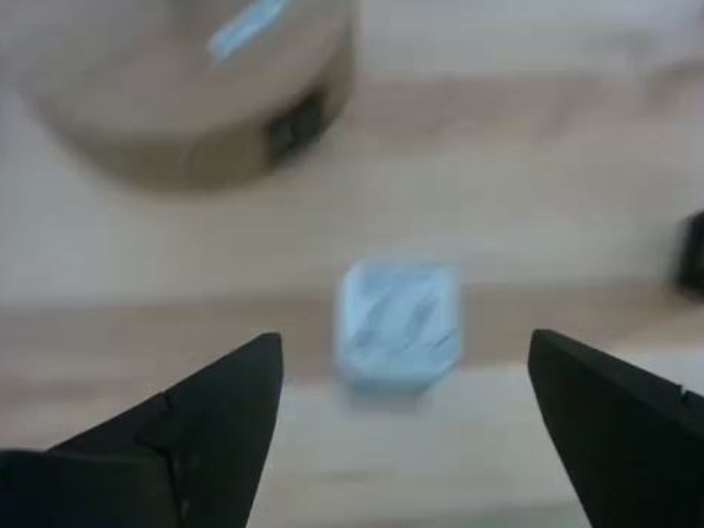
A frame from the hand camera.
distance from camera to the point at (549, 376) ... 0.096 m
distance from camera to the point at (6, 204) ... 0.192 m
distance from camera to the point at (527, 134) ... 0.203 m
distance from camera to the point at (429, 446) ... 0.156 m
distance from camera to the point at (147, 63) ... 0.176 m
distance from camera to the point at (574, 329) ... 0.170 m
